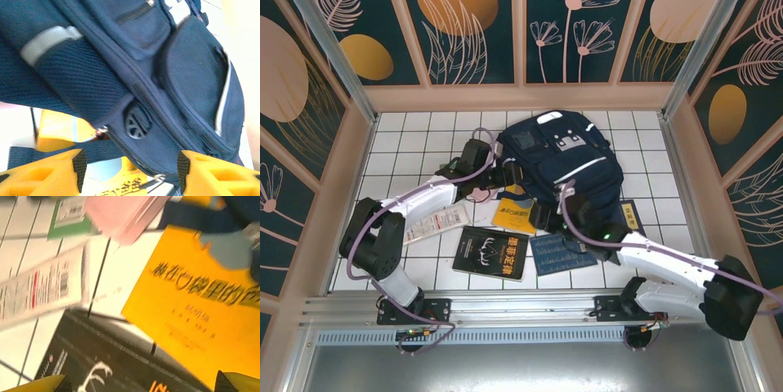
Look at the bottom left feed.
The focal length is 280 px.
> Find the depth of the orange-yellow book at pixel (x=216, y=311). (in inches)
8 inches.
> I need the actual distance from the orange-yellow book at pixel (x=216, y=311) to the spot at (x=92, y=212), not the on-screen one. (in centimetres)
19 centimetres.
